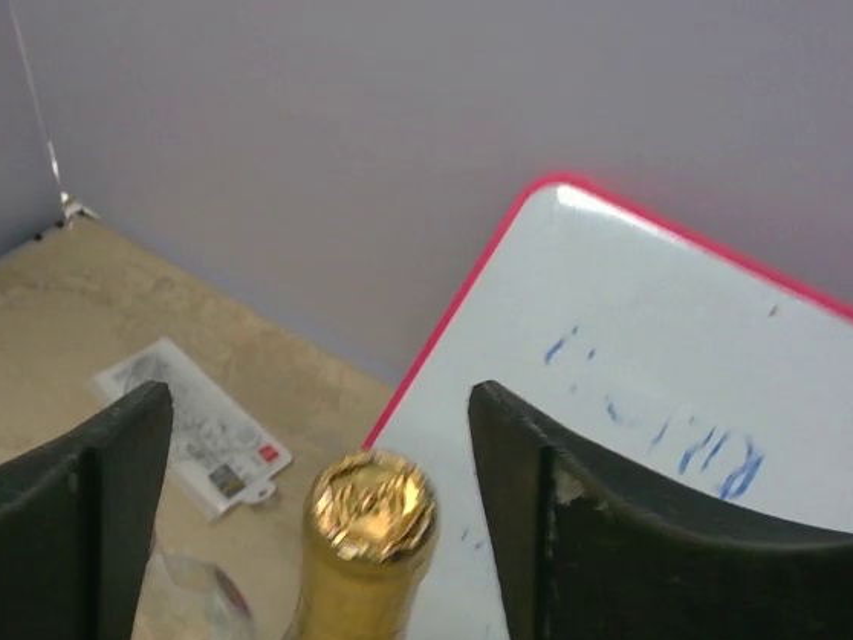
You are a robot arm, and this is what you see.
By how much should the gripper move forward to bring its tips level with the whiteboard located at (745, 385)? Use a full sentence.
To be level with the whiteboard, the gripper must still advance 9.0cm.

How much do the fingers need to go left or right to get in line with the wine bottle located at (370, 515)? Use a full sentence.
The lateral move that lines the hand up with the wine bottle located at (370, 515) is 1.1cm right.

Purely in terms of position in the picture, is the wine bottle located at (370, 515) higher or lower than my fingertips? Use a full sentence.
In the picture, the wine bottle located at (370, 515) appears lower than the fingertips.

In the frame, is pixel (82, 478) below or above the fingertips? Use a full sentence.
In the frame, pixel (82, 478) is below the fingertips.

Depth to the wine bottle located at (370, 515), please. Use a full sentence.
Relative to the camera, the wine bottle located at (370, 515) sits at a depth of 13.8cm.

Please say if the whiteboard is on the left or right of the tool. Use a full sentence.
The lateral correction needed for the whiteboard is to the right.

